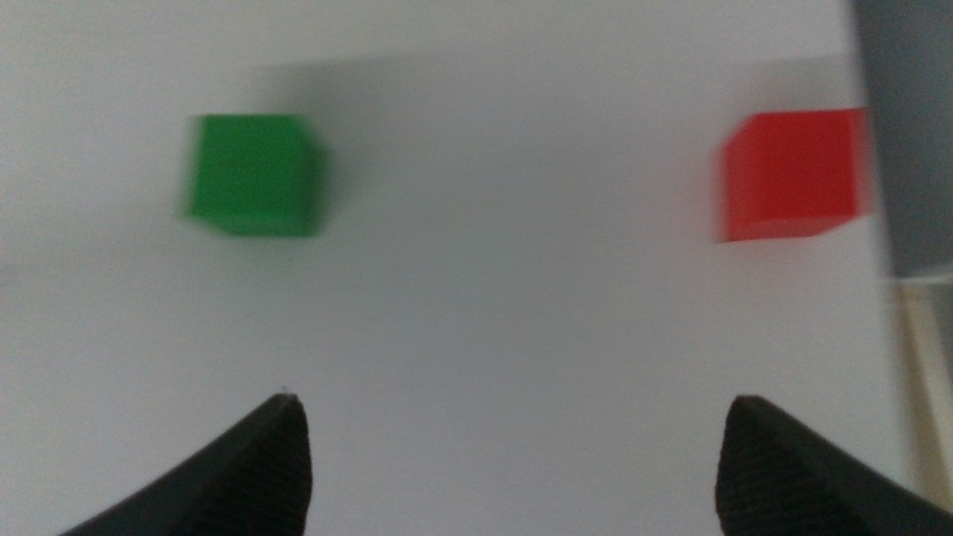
(1) What's the z-distance of the blurred green cube from the camera in centimetres? Use a full sentence.
Solution: The blurred green cube is at a depth of 31.9 cm.
(2) What's the horizontal offset of the blurred green cube from the tool tip in this view in centimetres? Use a full sentence.
Solution: The left/right displacement of the blurred green cube relative to the tool tip is 11.2 cm to the left.
